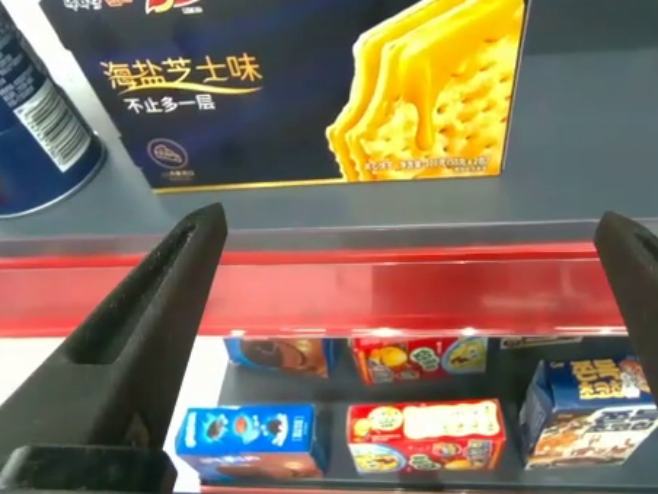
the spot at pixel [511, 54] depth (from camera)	158 mm
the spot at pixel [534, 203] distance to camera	193 mm
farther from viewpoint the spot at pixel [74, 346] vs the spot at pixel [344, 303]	the spot at pixel [344, 303]
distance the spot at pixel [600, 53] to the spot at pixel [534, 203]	125 mm
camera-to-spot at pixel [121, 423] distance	77 mm
